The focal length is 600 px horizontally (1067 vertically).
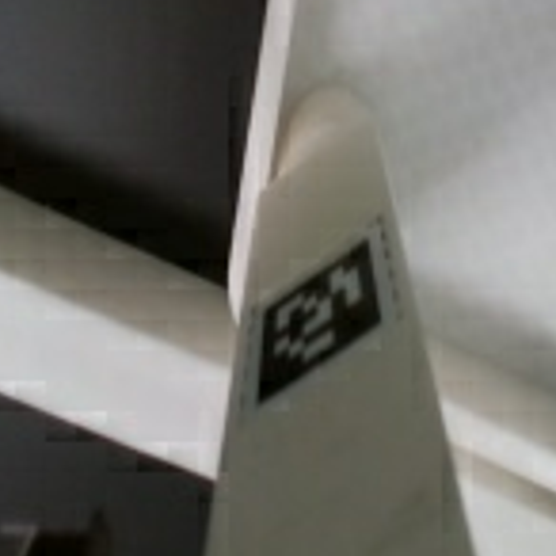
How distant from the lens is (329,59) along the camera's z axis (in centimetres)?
17.2

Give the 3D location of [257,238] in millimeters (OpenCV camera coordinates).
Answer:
(-4, -5, 128)

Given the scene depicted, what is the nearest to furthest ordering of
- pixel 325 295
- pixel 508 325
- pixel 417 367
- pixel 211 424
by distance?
pixel 417 367 → pixel 325 295 → pixel 211 424 → pixel 508 325

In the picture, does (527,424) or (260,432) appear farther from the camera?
(527,424)

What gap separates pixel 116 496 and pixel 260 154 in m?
0.097

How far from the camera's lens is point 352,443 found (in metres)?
0.070

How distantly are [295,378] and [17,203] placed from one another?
0.413 feet

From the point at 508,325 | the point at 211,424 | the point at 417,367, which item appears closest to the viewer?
the point at 417,367

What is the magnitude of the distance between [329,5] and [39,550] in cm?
11.7

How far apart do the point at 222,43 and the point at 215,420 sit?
60 mm

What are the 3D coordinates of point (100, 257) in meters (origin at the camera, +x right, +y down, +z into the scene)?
(-0.050, -0.003, 0.176)

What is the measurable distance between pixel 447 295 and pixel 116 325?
0.098m

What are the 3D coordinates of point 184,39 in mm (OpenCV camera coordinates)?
(-27, -39, 175)

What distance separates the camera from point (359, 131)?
0.464ft

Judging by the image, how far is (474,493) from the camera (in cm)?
16.9

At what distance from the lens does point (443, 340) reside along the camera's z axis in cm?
18.8

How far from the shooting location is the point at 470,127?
0.568 ft

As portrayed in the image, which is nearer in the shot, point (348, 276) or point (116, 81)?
point (348, 276)

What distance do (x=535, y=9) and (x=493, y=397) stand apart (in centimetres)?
6.5

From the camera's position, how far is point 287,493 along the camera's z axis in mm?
70

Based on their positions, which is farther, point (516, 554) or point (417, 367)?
point (516, 554)

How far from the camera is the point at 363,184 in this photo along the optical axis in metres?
0.120

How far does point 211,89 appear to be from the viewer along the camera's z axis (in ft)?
0.582
